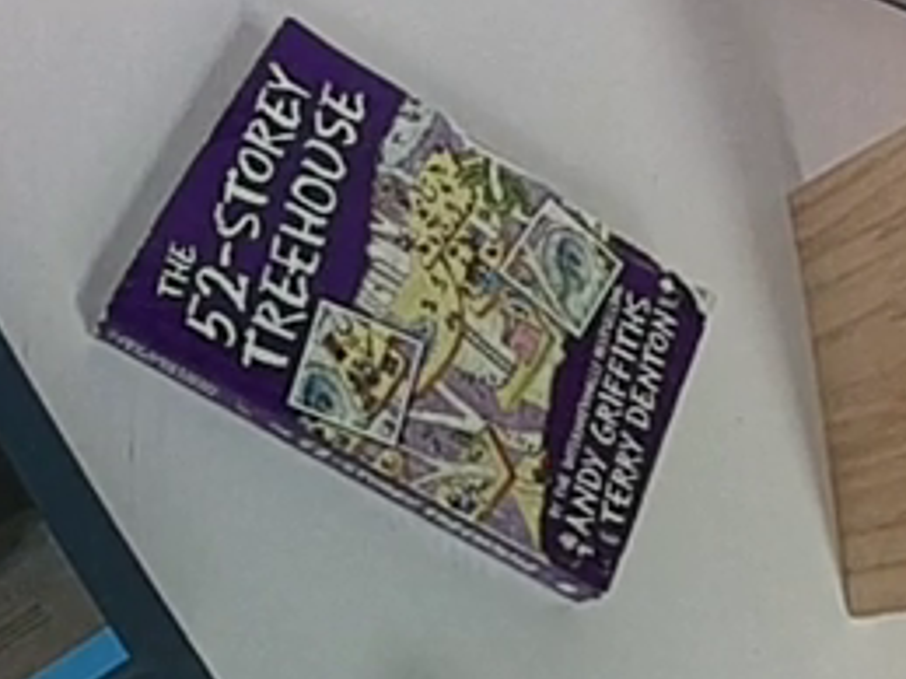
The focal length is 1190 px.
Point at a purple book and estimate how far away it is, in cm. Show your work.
Location: (351, 278)
Edges: (186, 172), (662, 440)
Apparent size = sqrt((662 - 186)^2 + (440 - 172)^2) = 546 px
Actual size ≈ 19.5 cm
Distance from the camera = focal length * actual size / apparent size = 1190 * 19.5 / 546 = 42.5 cm
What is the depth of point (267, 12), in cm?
42.4
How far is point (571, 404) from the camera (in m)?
0.426
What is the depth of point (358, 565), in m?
0.401
